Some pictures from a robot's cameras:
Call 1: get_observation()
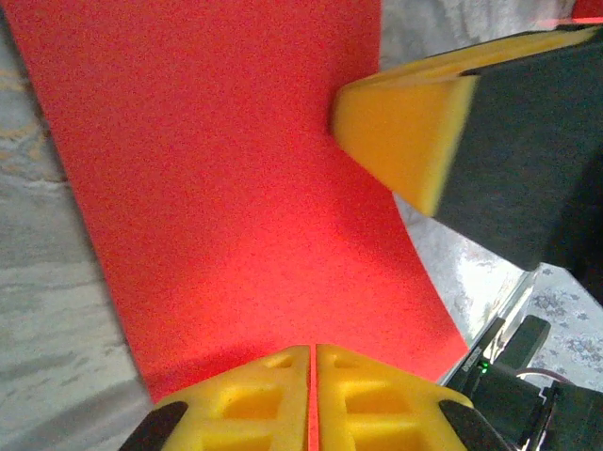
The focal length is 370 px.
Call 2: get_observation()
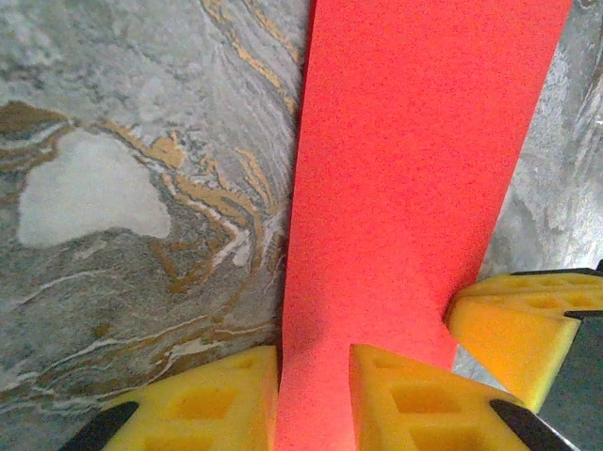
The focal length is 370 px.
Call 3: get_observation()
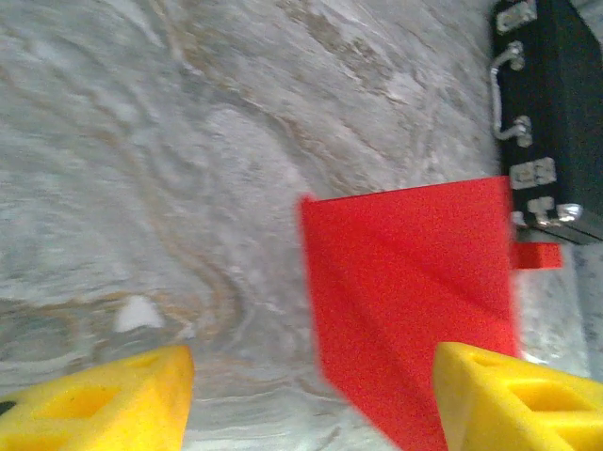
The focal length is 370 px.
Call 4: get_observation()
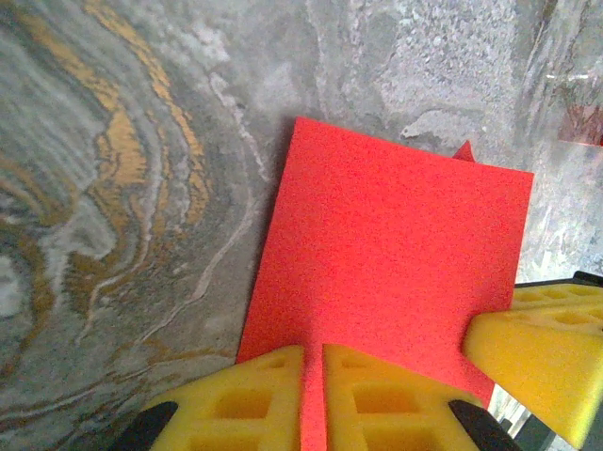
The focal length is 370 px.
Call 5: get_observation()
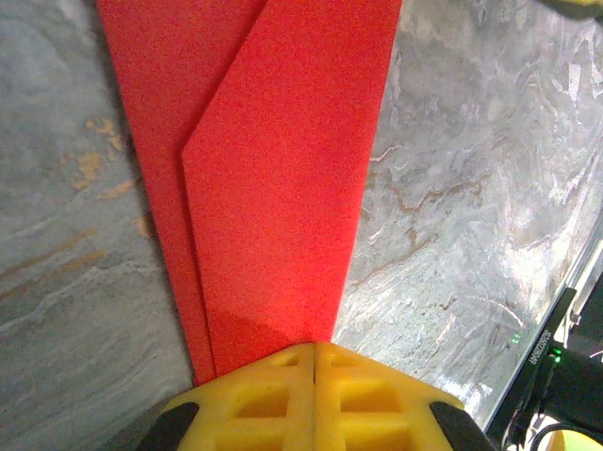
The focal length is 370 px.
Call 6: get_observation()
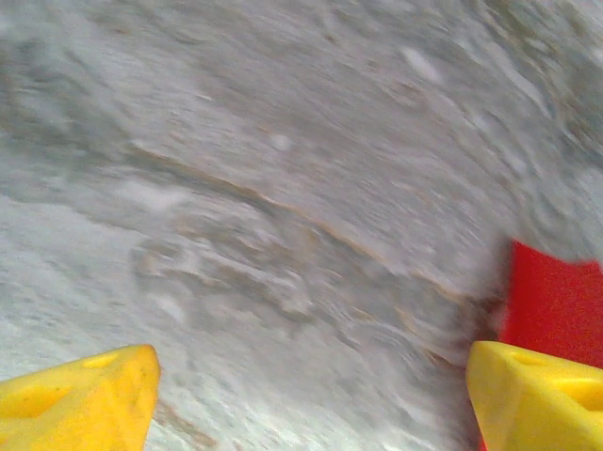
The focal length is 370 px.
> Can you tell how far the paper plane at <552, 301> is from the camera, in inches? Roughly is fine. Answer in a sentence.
Measured from the camera, the paper plane at <552, 301> is 9 inches away.
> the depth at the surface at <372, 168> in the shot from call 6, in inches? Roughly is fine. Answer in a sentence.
In camera coordinates, the surface at <372, 168> in the shot from call 6 has a depth of 9 inches.
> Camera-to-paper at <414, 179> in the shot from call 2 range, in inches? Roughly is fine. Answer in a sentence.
The paper at <414, 179> in the shot from call 2 lies at roughly 4 inches from the camera.
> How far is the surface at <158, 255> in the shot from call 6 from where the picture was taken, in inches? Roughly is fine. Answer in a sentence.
The scene depth at the surface at <158, 255> in the shot from call 6 is 8 inches.
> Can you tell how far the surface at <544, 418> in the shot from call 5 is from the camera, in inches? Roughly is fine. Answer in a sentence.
As far as I can tell, the surface at <544, 418> in the shot from call 5 is 13 inches from the camera.
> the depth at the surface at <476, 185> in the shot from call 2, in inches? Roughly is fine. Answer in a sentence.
Measured from the camera, the surface at <476, 185> in the shot from call 2 is 5 inches away.
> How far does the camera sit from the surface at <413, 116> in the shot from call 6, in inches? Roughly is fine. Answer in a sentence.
In camera coordinates, the surface at <413, 116> in the shot from call 6 has a depth of 10 inches.
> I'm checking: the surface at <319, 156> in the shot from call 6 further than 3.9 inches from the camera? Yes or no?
yes
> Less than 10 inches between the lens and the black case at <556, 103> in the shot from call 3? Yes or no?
no
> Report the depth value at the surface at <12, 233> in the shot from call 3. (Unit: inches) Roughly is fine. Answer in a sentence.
The range from the camera to the surface at <12, 233> in the shot from call 3 is 6 inches.
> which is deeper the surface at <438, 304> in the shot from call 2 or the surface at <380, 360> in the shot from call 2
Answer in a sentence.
Of the two, the surface at <438, 304> in the shot from call 2 and the surface at <380, 360> in the shot from call 2, the farther is the surface at <438, 304> in the shot from call 2.
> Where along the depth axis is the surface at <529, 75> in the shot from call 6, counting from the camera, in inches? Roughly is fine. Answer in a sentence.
The surface at <529, 75> in the shot from call 6 has a depth from the camera of 10 inches.
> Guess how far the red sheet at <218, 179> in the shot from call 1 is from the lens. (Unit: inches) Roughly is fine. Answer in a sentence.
The red sheet at <218, 179> in the shot from call 1 appears at a camera distance of 3 inches.
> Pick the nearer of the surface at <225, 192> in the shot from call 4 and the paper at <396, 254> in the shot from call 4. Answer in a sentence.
Of the surface at <225, 192> in the shot from call 4 and the paper at <396, 254> in the shot from call 4, the lower depth value goes to the surface at <225, 192> in the shot from call 4.
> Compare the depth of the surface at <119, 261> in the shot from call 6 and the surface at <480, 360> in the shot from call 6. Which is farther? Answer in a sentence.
Measured from the camera, the farther of the surface at <119, 261> in the shot from call 6 and the surface at <480, 360> in the shot from call 6 is the surface at <119, 261> in the shot from call 6.
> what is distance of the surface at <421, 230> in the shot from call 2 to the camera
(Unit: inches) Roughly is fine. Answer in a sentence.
The surface at <421, 230> in the shot from call 2 lies at roughly 4 inches from the camera.
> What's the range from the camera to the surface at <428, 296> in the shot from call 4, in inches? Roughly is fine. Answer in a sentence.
The surface at <428, 296> in the shot from call 4 appears at a camera distance of 4 inches.
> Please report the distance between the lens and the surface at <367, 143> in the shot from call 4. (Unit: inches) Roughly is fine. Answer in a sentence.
The surface at <367, 143> in the shot from call 4 is at a depth of 3 inches.
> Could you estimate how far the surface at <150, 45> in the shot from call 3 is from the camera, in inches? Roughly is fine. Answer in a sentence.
The camera is separated from the surface at <150, 45> in the shot from call 3 by 8 inches.
